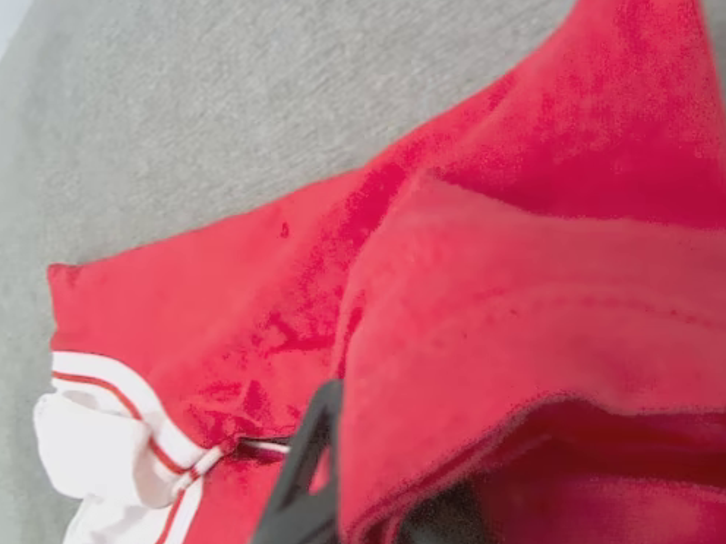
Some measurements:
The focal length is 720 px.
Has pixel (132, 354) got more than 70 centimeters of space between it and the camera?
no
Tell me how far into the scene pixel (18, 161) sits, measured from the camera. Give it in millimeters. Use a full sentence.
Pixel (18, 161) sits 482 millimeters from the camera.
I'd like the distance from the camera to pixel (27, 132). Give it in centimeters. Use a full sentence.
From where the picture was taken, pixel (27, 132) is about 47.3 centimeters away.
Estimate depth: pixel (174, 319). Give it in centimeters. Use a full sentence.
Seen from the camera, pixel (174, 319) lies at a depth of 28.0 centimeters.
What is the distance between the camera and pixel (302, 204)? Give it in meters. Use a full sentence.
Pixel (302, 204) appears at a camera distance of 0.224 meters.
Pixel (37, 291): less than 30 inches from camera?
yes
